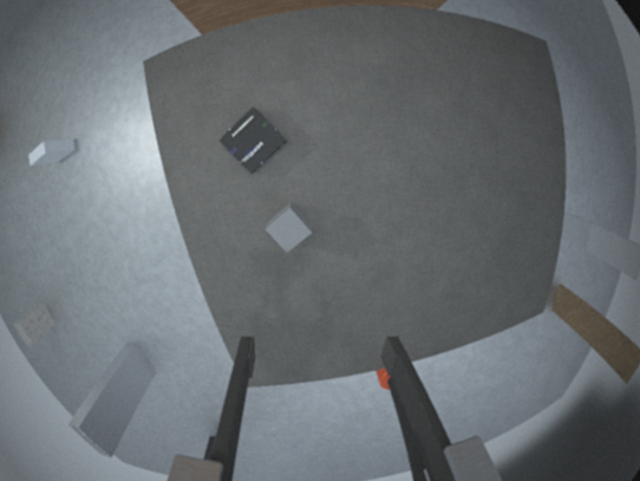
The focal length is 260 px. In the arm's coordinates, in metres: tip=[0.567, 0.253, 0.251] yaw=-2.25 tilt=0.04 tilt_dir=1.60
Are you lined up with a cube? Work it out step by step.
Cube: at (288, 227)
Where the gripper would land: (306, 218)
Gap right in the picture ~ -0.028 m
Gap up in the picture ~ -0.003 m
Picture right, in the arm's axes = (cos(yaw), sin(yaw)) = (cos(-2.25), sin(-2.25)) = (-0.628, -0.778)
Picture up, in the arm's axes = (-sin(yaw), cos(yaw)) = (0.778, -0.628)
Move = gap right * picture right + gap up * picture up = -0.028 * (-0.628, -0.778) + (-0.003) * (0.778, -0.628) = (0.015, 0.024) m
Goal = tip + move = (0.567, 0.253) + (0.015, 0.024) = (0.582, 0.277) m
Distance to move = sqrt(0.015**2 + 0.024**2) = 0.028 m
Lined up (within 0.02 m)? 0.028 >= 0.02, so no
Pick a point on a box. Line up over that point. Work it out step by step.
Box: at (253, 140)
Where the gripper would land: (306, 218)
Gap right in the picture ~ -0.084 m
Gap up in the picture ~ 0.123 m
Picture right, in the arm's axes = (cos(yaw), sin(yaw)) = (cos(-2.25), sin(-2.25)) = (-0.628, -0.778)
Picture up, in the arm's axes = (-sin(yaw), cos(yaw)) = (0.778, -0.628)
Move = gap right * picture right + gap up * picture up = -0.084 * (-0.628, -0.778) + 0.123 * (0.778, -0.628) = (0.148, -0.012) m
Goal = tip + move = (0.567, 0.253) + (0.148, -0.012) = (0.715, 0.241) m
Distance to move = sqrt(0.148**2 + (-0.012)**2) = 0.148 m
Lined up before moving (within 0.02 m)? 0.148 >= 0.02, so no
